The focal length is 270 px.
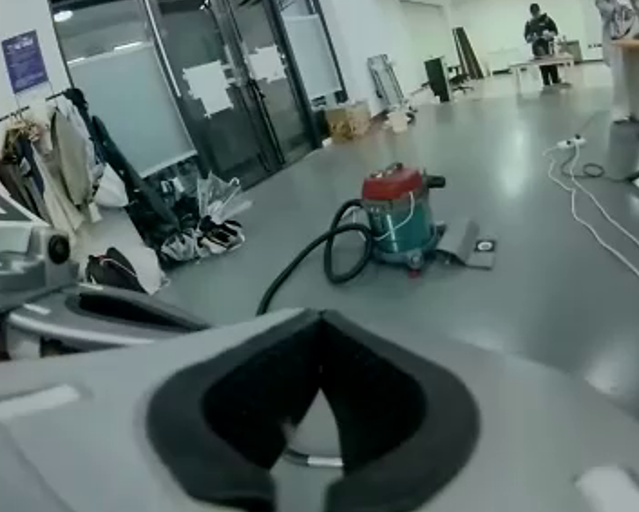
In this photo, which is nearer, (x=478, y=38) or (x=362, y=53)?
(x=362, y=53)

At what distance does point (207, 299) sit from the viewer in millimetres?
1633

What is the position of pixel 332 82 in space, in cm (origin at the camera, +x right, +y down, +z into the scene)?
(20.5, -271.0, 369.8)

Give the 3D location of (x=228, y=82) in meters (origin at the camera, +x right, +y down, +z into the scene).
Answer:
(-1.073, -1.942, 2.606)

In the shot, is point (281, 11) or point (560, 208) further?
point (281, 11)

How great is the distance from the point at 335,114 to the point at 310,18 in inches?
63.77

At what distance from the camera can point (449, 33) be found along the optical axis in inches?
240.80

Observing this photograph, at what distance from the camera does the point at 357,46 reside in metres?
3.430

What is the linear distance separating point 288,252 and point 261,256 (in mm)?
202

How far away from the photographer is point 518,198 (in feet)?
4.581

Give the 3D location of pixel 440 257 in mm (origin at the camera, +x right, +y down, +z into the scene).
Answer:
(583, 27, 1282)

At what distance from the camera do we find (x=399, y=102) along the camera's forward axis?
4119mm

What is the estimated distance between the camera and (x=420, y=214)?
115.6cm

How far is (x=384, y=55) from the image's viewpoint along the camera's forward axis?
3.772m

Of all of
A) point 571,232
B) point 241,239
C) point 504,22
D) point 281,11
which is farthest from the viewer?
point 504,22

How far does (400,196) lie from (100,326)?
1135mm

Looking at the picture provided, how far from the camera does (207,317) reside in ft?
4.931

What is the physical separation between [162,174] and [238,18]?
210.6 cm

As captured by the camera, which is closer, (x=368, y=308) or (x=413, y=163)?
(x=368, y=308)

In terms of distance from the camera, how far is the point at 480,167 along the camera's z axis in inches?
72.26

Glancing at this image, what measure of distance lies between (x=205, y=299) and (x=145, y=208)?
38.39 inches

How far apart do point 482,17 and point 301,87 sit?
7.388 m

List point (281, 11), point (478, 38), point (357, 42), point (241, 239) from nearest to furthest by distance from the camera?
point (241, 239)
point (281, 11)
point (357, 42)
point (478, 38)
